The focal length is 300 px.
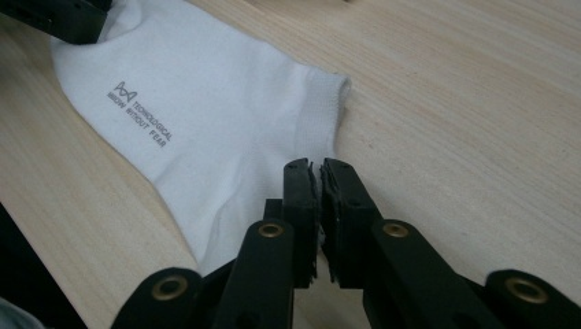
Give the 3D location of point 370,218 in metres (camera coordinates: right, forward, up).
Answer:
(0.019, 0.070, -0.013)

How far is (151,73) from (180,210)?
0.07 metres

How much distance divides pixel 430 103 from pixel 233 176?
87mm

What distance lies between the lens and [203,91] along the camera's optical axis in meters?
0.14

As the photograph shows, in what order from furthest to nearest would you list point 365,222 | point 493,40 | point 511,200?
point 493,40, point 511,200, point 365,222

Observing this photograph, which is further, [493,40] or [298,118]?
[493,40]

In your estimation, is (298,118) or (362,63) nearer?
(298,118)

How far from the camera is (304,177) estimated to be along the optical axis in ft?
0.28

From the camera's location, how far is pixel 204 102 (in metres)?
0.14

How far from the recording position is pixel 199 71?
0.15 m

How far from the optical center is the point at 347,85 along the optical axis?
0.13m

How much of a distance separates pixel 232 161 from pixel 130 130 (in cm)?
5.6

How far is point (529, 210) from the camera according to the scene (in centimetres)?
10.6

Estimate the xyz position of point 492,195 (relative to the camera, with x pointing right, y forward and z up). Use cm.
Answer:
(7.5, 10.9, -1.2)

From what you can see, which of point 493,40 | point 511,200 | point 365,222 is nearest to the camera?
point 365,222

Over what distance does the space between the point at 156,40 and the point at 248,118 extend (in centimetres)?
7.2

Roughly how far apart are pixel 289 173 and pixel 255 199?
1.9 centimetres

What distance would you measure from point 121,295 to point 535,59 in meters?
0.20

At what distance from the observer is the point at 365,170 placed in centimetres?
11.8

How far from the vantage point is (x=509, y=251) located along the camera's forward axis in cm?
10.2

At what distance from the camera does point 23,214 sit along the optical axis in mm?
130

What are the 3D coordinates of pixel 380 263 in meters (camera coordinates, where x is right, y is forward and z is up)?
(0.019, 0.063, -0.021)
